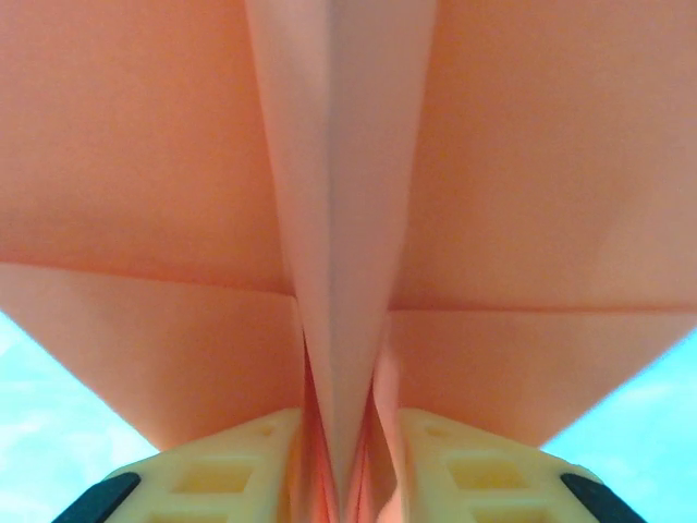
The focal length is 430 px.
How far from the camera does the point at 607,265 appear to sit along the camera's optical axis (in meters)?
0.082

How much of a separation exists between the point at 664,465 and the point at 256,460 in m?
0.104

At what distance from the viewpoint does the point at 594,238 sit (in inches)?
3.18

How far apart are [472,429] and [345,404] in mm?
24

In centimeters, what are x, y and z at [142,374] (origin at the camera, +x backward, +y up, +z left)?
(-8.6, -2.2, 4.2)

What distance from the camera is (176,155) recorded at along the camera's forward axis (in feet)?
0.252

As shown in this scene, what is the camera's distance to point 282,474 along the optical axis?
6.6cm

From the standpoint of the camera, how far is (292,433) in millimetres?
77

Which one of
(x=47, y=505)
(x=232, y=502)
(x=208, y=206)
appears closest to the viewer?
(x=232, y=502)

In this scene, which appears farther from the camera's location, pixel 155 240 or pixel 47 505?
pixel 47 505

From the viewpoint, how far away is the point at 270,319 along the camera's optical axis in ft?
0.279

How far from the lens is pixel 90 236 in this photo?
0.269ft

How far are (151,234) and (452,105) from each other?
6.0 cm

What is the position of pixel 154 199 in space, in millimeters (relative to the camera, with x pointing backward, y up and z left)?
(-80, 12, 36)

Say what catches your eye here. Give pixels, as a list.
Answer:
- plane (349, 163)

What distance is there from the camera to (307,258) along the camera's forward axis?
0.079 m

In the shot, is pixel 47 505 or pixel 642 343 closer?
pixel 642 343

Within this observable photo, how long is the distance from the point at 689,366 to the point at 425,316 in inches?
2.56
